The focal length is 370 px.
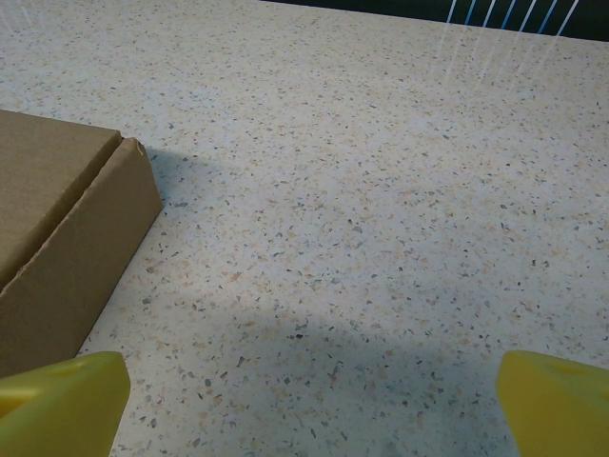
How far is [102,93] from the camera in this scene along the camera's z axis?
27.7 centimetres

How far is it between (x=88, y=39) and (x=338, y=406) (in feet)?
1.190

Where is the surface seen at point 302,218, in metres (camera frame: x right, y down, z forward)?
(-0.002, -0.008, 0.210)

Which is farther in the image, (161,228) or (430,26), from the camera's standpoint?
(430,26)

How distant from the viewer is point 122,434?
142 millimetres

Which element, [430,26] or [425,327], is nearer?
[425,327]

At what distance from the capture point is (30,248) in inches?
5.21

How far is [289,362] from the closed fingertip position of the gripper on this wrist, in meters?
0.072

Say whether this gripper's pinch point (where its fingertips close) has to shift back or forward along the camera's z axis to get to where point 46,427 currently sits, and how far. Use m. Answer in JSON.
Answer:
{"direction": "back", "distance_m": 0.025}

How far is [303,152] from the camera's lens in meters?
0.243

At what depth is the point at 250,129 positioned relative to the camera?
256mm

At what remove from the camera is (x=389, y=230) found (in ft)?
0.677

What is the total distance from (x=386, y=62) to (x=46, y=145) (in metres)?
0.262

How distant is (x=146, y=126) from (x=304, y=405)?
20.9 centimetres

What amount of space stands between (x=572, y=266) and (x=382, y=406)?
0.130 metres

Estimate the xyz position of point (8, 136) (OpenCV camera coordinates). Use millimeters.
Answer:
(-132, -42, 164)

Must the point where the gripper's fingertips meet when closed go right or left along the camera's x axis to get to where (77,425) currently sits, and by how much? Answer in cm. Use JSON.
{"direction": "left", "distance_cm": 4.8}

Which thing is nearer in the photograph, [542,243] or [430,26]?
[542,243]

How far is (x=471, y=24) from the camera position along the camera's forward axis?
1.251 feet

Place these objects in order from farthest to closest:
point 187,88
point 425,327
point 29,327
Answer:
point 187,88
point 425,327
point 29,327

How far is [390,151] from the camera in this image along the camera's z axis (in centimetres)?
24.6

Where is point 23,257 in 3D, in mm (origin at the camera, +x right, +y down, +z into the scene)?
(-100, 9, 130)

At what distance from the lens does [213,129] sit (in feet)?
0.839

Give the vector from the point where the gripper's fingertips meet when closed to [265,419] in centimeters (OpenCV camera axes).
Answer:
(-1.8, 4.0, 5.4)

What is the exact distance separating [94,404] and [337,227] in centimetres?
14.7

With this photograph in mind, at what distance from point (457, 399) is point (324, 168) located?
0.145m

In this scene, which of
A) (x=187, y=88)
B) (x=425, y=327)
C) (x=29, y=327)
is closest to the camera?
(x=29, y=327)
